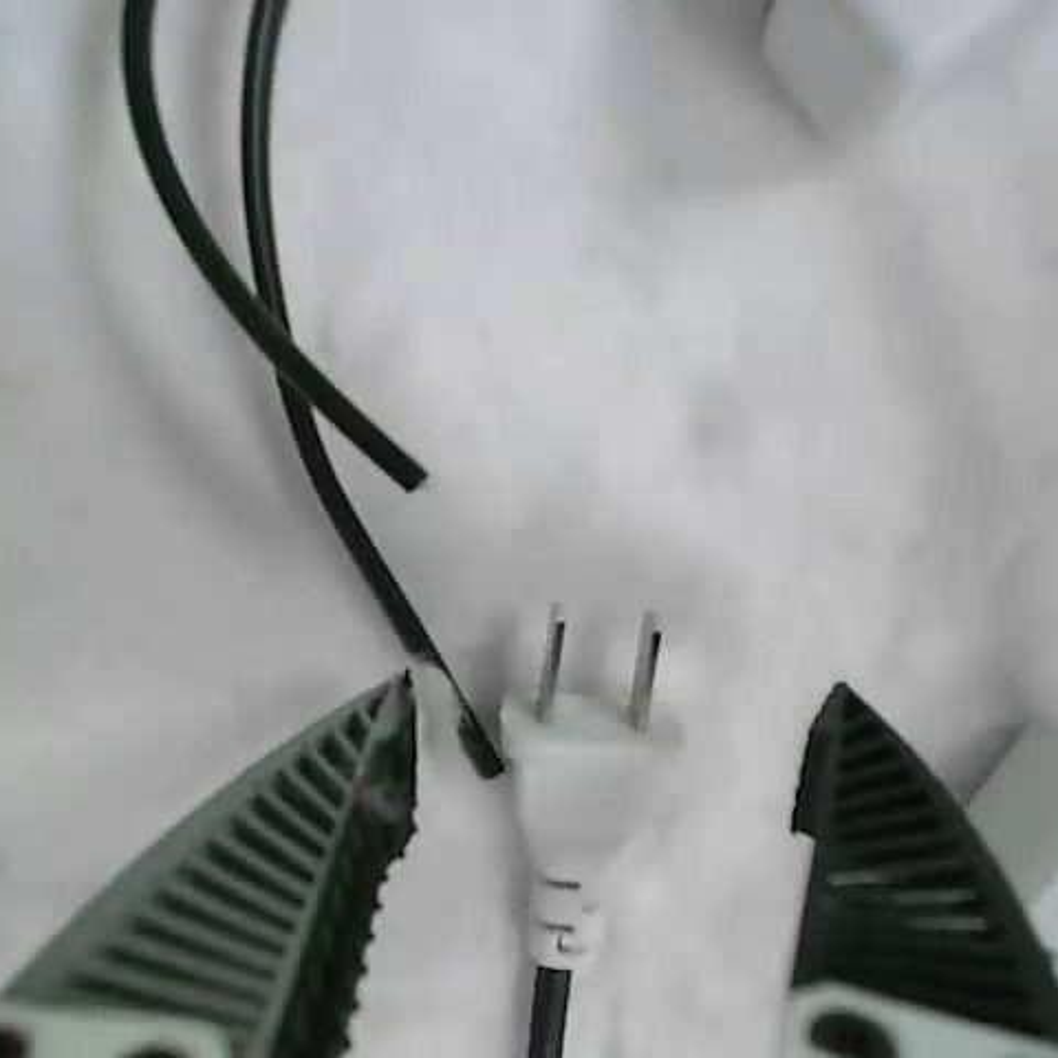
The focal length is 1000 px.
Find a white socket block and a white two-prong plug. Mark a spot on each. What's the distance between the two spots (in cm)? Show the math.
White socket block: pixel (856, 60), depth ~ 11.9 cm
White two-prong plug: pixel (591, 759), depth ~ 13.6 cm
Difference across the image ~ 9.2 cm
Depth difference = 13.6 - 11.9 = 1.7 cm
Total distance = sqrt(difference across the image**2 + depth difference**2) = sqrt(9.2**2 + 1.7**2) = 9.4 cm
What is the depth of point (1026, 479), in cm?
13.9
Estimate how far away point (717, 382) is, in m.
0.134
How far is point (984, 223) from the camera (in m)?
0.133
